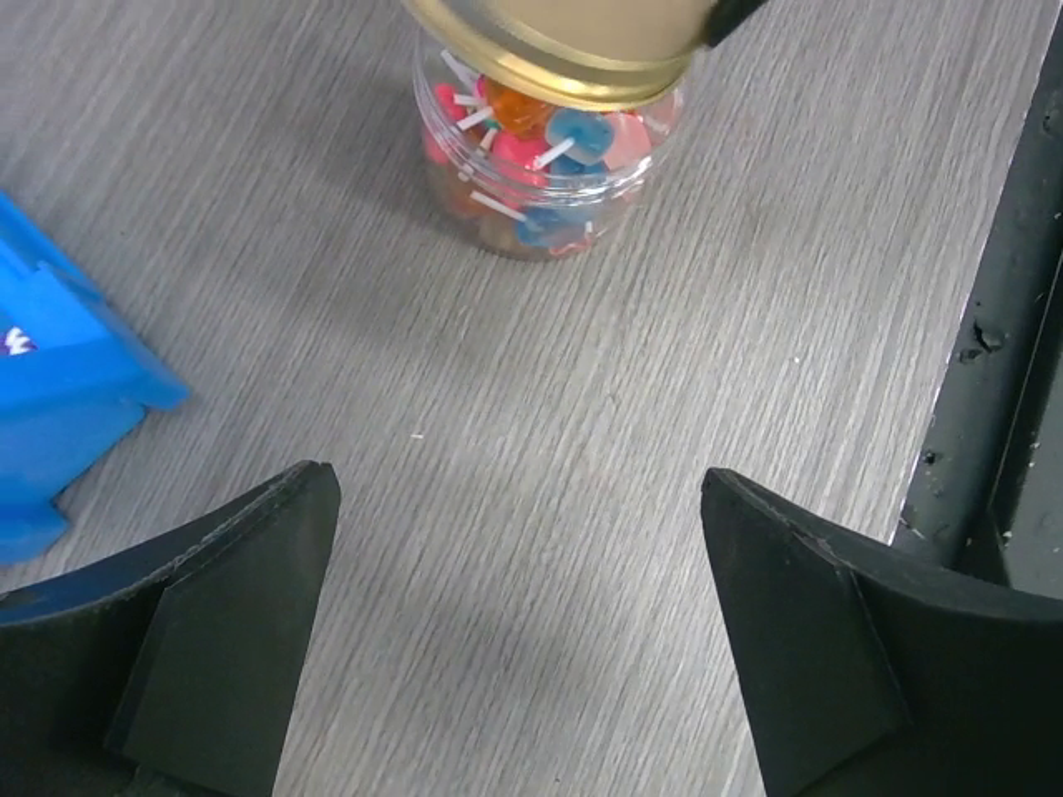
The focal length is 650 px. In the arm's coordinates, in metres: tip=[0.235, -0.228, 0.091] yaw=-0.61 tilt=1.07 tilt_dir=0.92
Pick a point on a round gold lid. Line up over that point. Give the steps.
Round gold lid: pixel (588, 53)
Going straight down, the gripper lands at: (503, 498)
Gap right in the image ≈ 0.013 m
Gap up in the image ≈ 0.093 m
Image right, in the arm's axes = (cos(yaw), sin(yaw)) = (cos(-0.61), sin(-0.61)) = (0.820, -0.573)
Image up, in the arm's axes = (-sin(yaw), cos(yaw)) = (0.573, 0.820)
Move = gap right * image right + gap up * image up = 0.013 * (0.820, -0.573) + 0.093 * (0.573, 0.820) = (0.064, 0.069) m
New position = tip + move = (0.235, -0.228) + (0.064, 0.069) = (0.299, -0.159) m
Length of the move = sqrt(0.064^2 + 0.069^2) = 0.094 m
Lined up already (within 0.02 m)? 0.094 >= 0.02, so no
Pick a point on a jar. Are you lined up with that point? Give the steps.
Jar: pixel (529, 203)
Going straight down, the gripper lands at: (503, 498)
Gap right in the image ≈ 0.005 m
Gap up in the image ≈ 0.087 m
Image right, in the arm's axes = (cos(yaw), sin(yaw)) = (cos(-0.61), sin(-0.61)) = (0.820, -0.573)
Image up, in the arm's axes = (-sin(yaw), cos(yaw)) = (0.573, 0.820)
Move = gap right * image right + gap up * image up = 0.005 * (0.820, -0.573) + 0.087 * (0.573, 0.820) = (0.054, 0.068) m
New position = tip + move = (0.235, -0.228) + (0.054, 0.068) = (0.289, -0.160) m
Length of the move = sqrt(0.054^2 + 0.068^2) = 0.087 m
Lined up (within 0.02 m)? 0.087 >= 0.02, so no
